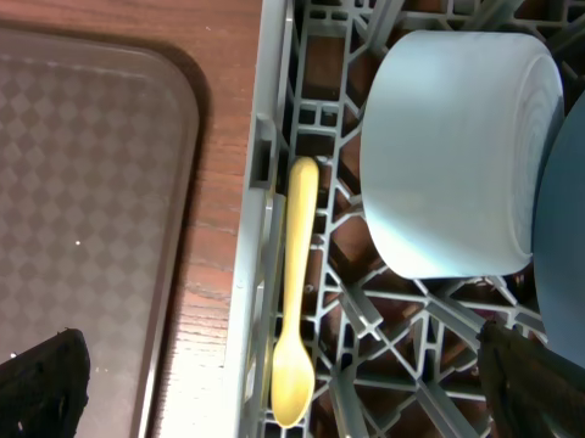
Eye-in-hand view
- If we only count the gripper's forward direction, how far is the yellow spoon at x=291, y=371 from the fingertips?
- around 10.5 centimeters
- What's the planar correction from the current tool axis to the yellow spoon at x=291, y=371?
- 0.9 centimeters to the right, then 11.2 centimeters down
